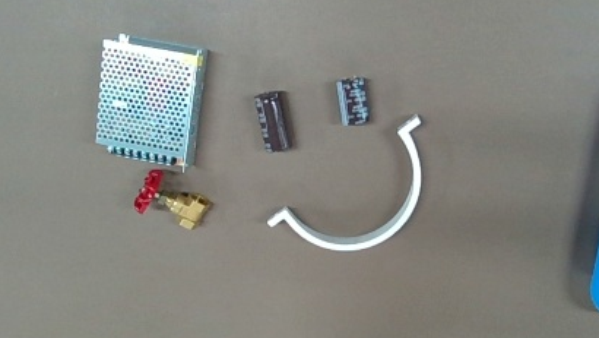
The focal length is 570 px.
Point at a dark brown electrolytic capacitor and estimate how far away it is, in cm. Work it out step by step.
Pixel: (271, 104)
Edges: (268, 93), (278, 151)
Size in pixels = √((278 - 268)² + (151 - 93)²) = 59 px
Physical size ≈ 6.2 cm
Distance from the camera = focal length × physical size / size in pixels = 570 × 6.2 / 59 = 59.9 cm
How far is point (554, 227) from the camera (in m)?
0.63
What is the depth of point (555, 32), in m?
0.58
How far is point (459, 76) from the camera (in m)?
0.60
